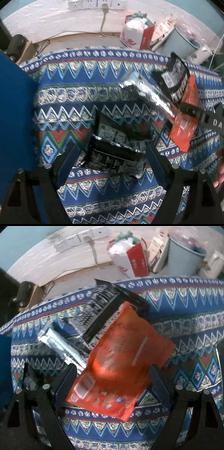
> what is distance of the orange packet @ [118, 369] to the camera
Use metres.
0.109
> Out of the silver-edged packet @ [62, 345] and pixel [128, 407], which one is the farther away?
silver-edged packet @ [62, 345]
> From where the camera is, is pixel [162, 351] the more distant one compared to pixel [162, 261]?
no
> how far apart pixel [112, 410] and pixel [45, 328]
Use metres.
0.168
> Depth of pixel [106, 252] from the viewer? Use metres.
0.531
> Guess how far pixel [112, 410] is from the lens. Use metres.
0.115
> Measure how far the orange packet @ [118, 369] and pixel [106, 252] are from each other. Use metres.
0.730
